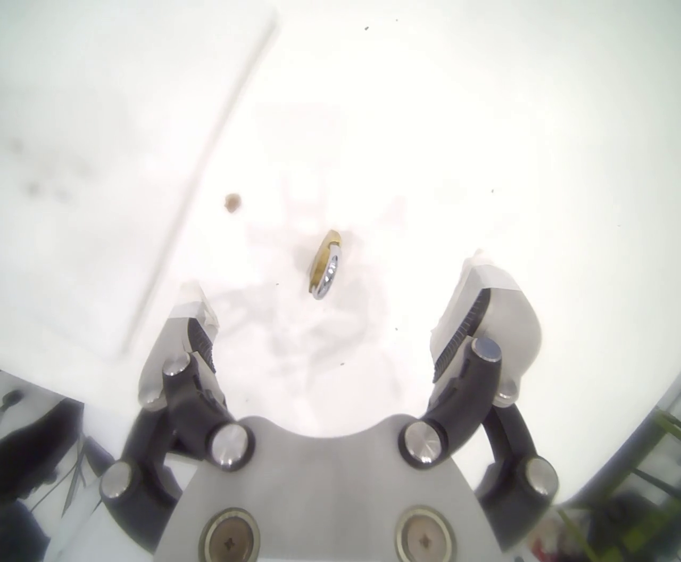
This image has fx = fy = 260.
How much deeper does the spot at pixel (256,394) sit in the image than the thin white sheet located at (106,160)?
7.0 centimetres
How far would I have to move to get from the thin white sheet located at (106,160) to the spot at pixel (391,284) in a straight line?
23.7 centimetres
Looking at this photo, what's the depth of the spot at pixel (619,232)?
22.4 centimetres
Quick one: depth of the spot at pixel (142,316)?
20.9 centimetres
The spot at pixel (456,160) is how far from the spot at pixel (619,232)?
18.0 centimetres
